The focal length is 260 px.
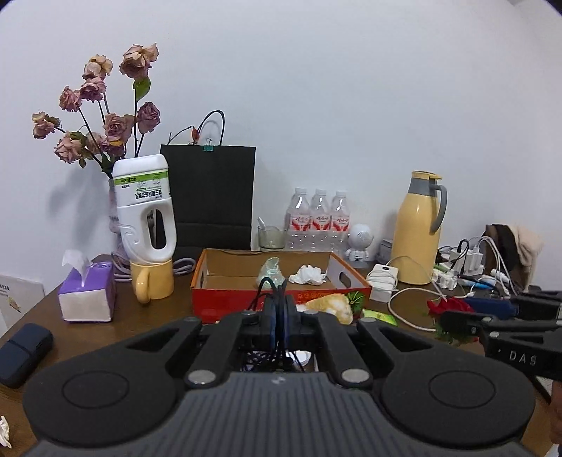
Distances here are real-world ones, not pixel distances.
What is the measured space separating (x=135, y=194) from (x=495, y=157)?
4.403 ft

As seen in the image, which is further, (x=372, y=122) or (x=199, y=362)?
(x=372, y=122)

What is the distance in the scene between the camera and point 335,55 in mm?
673

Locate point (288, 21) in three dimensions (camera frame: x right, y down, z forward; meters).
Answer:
(0.027, -0.670, 0.622)

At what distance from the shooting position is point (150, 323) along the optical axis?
400mm

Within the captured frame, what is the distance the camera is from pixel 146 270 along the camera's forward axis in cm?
45.6

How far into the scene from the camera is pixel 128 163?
411 mm

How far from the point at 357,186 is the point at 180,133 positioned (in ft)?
1.802

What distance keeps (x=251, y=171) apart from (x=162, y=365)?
0.600 metres

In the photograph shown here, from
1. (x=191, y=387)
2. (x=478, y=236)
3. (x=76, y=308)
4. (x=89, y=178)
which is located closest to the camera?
(x=191, y=387)

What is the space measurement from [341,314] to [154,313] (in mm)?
333

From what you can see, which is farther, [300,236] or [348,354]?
[300,236]

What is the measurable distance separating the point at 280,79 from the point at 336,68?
18.5cm

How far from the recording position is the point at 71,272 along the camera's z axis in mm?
378

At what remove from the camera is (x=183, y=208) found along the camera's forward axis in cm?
62.9

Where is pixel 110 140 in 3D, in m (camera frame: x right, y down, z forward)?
(-0.374, -0.210, 0.463)

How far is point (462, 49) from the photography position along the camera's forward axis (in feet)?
2.306

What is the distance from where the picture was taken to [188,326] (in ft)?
0.286

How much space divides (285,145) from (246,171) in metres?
0.178

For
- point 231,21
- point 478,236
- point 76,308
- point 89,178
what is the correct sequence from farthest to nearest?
point 478,236
point 89,178
point 231,21
point 76,308

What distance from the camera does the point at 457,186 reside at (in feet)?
2.796

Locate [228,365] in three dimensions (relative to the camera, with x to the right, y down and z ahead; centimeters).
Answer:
(-1.4, 3.6, 6.6)

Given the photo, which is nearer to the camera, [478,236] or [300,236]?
[300,236]
